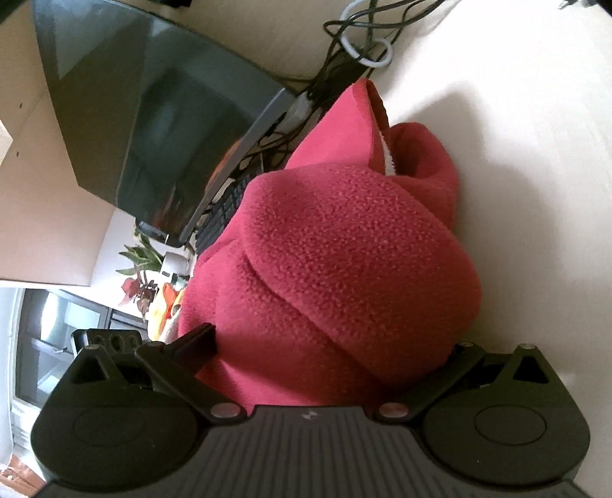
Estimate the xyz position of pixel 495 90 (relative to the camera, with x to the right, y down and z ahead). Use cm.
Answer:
(14.0, -13.5, 15.7)

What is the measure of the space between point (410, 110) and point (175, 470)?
0.31 metres

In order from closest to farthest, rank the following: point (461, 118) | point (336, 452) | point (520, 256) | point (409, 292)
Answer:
point (336, 452)
point (409, 292)
point (520, 256)
point (461, 118)

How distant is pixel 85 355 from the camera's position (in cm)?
7.0

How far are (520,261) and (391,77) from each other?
11.02 inches

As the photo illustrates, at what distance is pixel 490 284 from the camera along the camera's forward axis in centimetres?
14.2

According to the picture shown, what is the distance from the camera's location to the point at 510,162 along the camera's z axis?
14.5 cm

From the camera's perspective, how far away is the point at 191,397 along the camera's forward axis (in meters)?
0.06

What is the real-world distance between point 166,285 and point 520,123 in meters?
0.82

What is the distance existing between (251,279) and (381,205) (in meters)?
0.05

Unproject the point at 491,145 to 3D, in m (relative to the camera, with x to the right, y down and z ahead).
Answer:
(0.124, -0.084, 0.159)

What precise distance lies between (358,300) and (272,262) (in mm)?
31

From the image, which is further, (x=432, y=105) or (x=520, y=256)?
(x=432, y=105)

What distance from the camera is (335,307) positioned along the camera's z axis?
89 millimetres

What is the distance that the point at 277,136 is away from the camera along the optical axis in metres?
0.47

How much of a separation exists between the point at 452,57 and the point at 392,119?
9.8 cm

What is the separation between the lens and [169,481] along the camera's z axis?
0.04 metres

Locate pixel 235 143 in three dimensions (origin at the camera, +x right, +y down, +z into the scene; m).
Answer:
(-0.114, -0.181, 0.384)

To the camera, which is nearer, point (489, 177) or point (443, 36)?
point (489, 177)

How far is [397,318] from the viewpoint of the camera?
0.09 metres

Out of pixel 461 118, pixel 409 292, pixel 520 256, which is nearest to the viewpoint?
pixel 409 292

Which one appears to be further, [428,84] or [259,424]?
[428,84]

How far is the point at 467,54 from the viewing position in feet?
0.61
